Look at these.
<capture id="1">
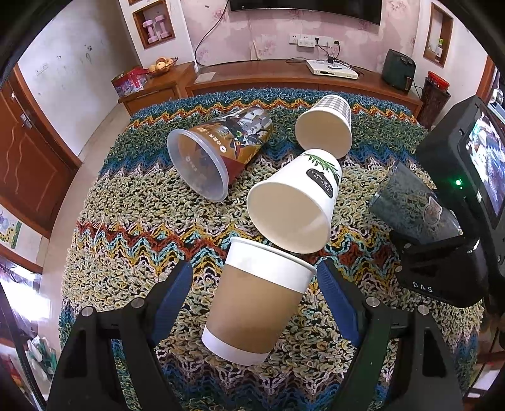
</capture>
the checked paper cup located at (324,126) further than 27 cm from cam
No.
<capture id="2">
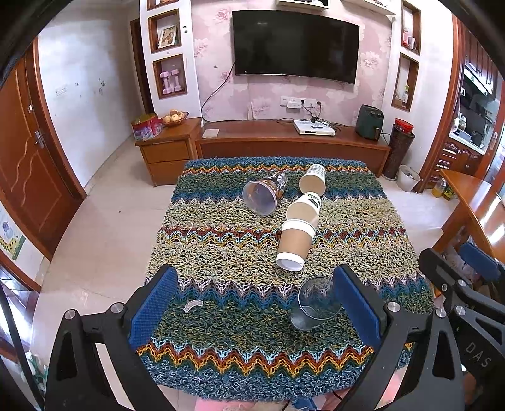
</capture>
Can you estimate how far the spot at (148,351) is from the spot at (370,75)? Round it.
225 cm.
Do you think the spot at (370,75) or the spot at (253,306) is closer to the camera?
The spot at (253,306).
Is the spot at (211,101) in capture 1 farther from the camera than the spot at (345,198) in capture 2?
No.
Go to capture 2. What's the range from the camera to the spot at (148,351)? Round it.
25 cm.
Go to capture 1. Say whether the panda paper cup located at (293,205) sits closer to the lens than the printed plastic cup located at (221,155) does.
Yes.
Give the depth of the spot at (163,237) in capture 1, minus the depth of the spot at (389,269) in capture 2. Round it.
-14 cm.
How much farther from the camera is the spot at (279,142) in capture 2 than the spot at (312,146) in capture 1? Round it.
120 cm.
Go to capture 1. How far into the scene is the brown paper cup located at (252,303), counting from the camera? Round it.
11 cm.
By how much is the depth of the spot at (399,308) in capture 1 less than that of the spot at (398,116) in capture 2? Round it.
126 cm.
